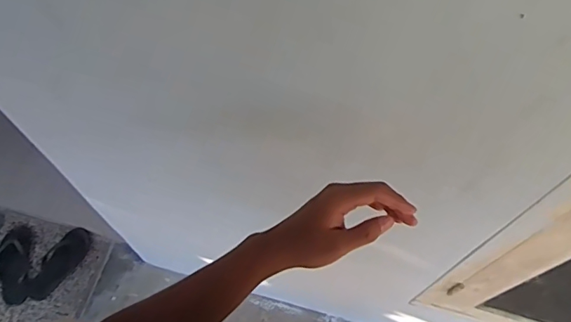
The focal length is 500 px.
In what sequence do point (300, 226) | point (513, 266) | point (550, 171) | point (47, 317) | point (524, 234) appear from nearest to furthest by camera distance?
1. point (300, 226)
2. point (550, 171)
3. point (524, 234)
4. point (513, 266)
5. point (47, 317)

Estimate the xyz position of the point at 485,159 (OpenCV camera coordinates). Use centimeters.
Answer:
(23.8, -0.2, 59.5)

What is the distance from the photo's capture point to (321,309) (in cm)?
169.8

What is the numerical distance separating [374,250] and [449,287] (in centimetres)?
63.6

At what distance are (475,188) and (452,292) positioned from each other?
19.75 inches

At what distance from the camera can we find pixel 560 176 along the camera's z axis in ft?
1.90

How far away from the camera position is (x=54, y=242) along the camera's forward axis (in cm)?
174.1

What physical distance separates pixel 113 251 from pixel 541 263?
1393mm

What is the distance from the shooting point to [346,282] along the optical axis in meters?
1.70

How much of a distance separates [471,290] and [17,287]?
1.45m

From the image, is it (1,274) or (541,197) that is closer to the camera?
(541,197)

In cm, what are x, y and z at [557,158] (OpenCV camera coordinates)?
(30.0, -0.3, 55.0)

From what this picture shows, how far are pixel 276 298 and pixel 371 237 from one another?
1287mm

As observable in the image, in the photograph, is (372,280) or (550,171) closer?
(550,171)

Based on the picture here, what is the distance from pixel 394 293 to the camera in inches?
65.81

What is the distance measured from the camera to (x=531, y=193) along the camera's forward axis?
62.8cm

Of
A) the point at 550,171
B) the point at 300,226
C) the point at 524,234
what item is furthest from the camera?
the point at 524,234

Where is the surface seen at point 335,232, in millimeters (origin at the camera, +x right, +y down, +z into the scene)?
(51, 72, 504)

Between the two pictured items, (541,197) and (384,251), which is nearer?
(541,197)

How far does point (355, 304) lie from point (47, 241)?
108.6 cm

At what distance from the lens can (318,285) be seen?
170.8 centimetres

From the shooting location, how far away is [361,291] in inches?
66.62

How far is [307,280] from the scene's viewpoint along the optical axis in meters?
1.71
